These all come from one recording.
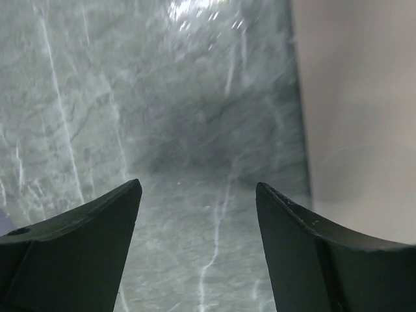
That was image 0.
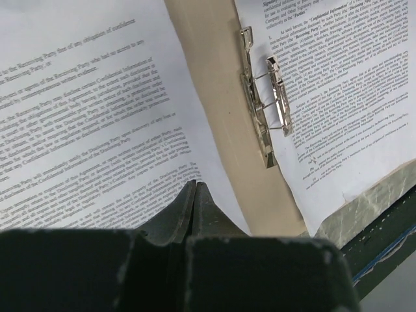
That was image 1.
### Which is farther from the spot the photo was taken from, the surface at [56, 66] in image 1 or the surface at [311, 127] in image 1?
The surface at [311, 127] in image 1

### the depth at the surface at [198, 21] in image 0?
Approximately 11.7 cm

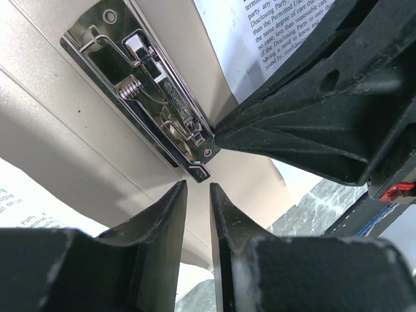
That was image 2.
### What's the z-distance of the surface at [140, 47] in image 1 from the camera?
Approximately 18.2 cm

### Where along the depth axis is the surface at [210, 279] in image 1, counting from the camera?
Approximately 3.0 cm

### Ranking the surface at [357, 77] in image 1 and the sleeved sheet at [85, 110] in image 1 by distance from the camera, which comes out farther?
The surface at [357, 77] in image 1

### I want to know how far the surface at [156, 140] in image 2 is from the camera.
Approximately 13.6 cm

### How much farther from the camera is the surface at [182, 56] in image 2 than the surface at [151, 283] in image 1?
7.5 cm

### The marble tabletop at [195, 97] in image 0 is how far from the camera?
Approximately 13.5 cm

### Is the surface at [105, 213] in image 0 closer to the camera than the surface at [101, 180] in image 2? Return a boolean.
True

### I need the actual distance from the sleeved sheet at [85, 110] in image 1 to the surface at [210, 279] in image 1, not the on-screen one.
Approximately 18.3 cm

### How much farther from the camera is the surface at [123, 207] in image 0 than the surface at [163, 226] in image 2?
4.0 cm

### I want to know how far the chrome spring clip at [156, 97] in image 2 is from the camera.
Approximately 12.5 cm

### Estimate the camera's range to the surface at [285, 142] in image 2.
Approximately 13.4 cm

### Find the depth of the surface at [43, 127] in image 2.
Approximately 11.1 cm

